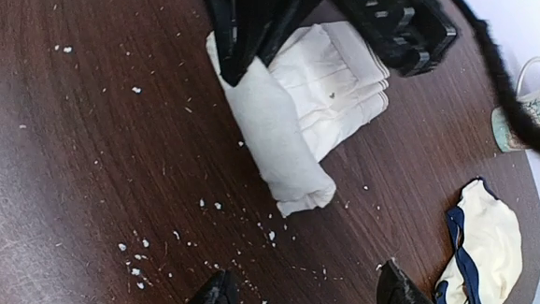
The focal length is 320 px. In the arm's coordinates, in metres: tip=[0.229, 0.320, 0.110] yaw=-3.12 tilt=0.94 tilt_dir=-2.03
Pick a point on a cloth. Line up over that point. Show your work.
Cloth: pixel (329, 57)
Going straight down, the gripper lands at: (220, 264)
Gap right in the picture ≈ 0.063 m
Gap up in the picture ≈ 0.142 m
Picture right, in the arm's axes = (cos(yaw), sin(yaw)) = (cos(-3.12), sin(-3.12)) = (-1.000, -0.022)
Picture up, in the arm's axes = (-sin(yaw), cos(yaw)) = (0.022, -1.000)
Move = gap right × picture right + gap up × picture up = 0.063 × (-1.000, -0.022) + 0.142 × (0.022, -1.000) = (-0.060, -0.143) m
Target = tip + move = (0.229, 0.320) + (-0.060, -0.143) = (0.169, 0.177) m
Length of the move = √((-0.060)² + (-0.143)²) = 0.155 m
Lined up before moving (within 0.02 m)? 0.155 ≥ 0.02, so no
